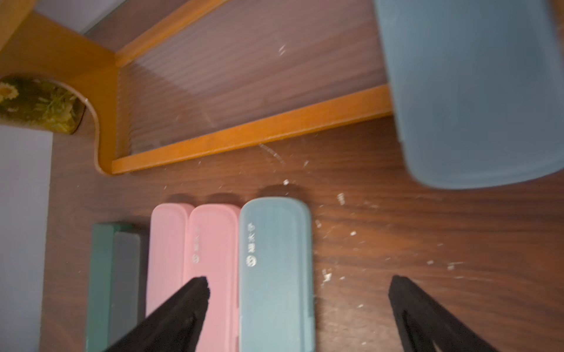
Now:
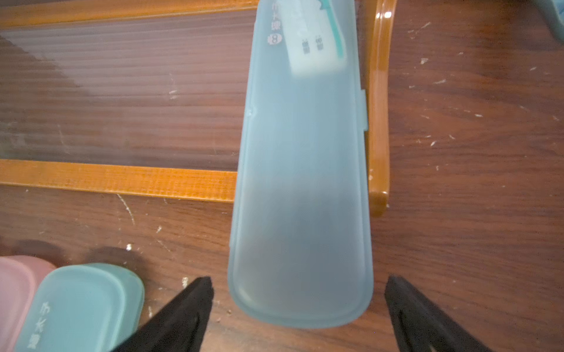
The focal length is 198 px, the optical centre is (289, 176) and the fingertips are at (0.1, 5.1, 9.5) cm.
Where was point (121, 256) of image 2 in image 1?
[282, 189]
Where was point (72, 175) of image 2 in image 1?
[236, 135]
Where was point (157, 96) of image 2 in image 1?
[268, 57]
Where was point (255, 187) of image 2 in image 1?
[406, 83]
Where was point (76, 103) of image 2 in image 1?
[208, 89]
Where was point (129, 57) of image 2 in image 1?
[233, 34]
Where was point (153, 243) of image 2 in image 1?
[304, 174]
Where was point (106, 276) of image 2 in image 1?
[284, 200]
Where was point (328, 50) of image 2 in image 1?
out of view
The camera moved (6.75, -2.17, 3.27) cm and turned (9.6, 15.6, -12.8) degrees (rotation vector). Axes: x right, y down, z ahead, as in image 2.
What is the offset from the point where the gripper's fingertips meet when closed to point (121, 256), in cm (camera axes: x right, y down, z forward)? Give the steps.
Match in image 1: (282, 189)
Lens distortion: small
Without the rotation = (282, 189) rotated by (-9.6, -15.6, 12.8) degrees = (219, 216)
Disparity in x = 219 - 121 = 98 px
Pixels from centre = 219 - 289 = -70 px
Depth = (focal length * move right - pixels from centre * move ahead) / disparity = (198 * 6.75 - (-70) * 3.27) / 98 = (1336.5 - (-228.9)) / 98 = 1565.4 / 98 = 16.0 cm
Right of the camera ≈ -13.7 cm
Down from the camera ≈ 6.0 cm
Offset = (right, down, depth) - fingertips = (-13.7, 6.0, 16.0) - (0.1, 5.1, 9.5) = (-13.8, 0.9, 6.5) cm
If I closed now, would that point be between the fingertips? no
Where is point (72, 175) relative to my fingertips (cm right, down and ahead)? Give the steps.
Match in image 1: (236, 135)
Lens distortion: small
Without the rotation = (236, 135) rotated by (-9.6, -15.6, 12.8) degrees = (183, 148)
Disparity in x = 183 - 72 = 111 px
Pixels from centre = 183 - 289 = -106 px
Depth = (focal length * move right - pixels from centre * move ahead) / disparity = (198 * 6.75 - (-106) * 3.27) / 111 = (1336.5 - (-346.62)) / 111 = 1683.12 / 111 = 15.2 cm
Right of the camera = (x - centre x) * depth / focal length = (72 - 289) * 15.2 / 198 = -16.7 cm
Down from the camera = (y - centre y) * depth / focal length = (175 - 176) * 15.2 / 198 = -0.1 cm
Offset = (right, down, depth) - fingertips = (-16.7, -0.1, 15.2) - (0.1, 5.1, 9.5) = (-16.8, -5.2, 5.7) cm
If I closed now, would that point be between the fingertips? no
